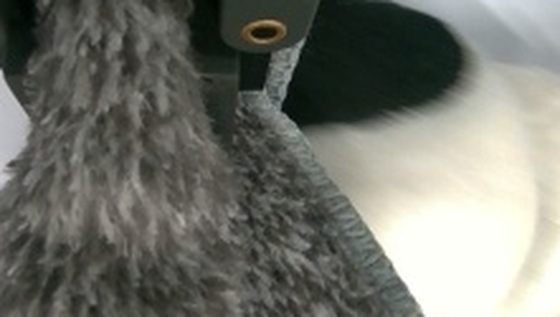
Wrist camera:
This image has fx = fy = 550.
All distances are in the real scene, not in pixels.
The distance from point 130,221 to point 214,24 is 32 mm.
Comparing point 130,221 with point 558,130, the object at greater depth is point 558,130.
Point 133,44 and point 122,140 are 13 mm apart.
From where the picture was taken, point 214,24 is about 81 mm away.
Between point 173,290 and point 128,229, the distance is 12 mm.
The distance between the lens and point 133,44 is 72 mm.
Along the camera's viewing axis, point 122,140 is 74 mm out.
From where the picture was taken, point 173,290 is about 81 mm away.
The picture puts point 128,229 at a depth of 77 mm.
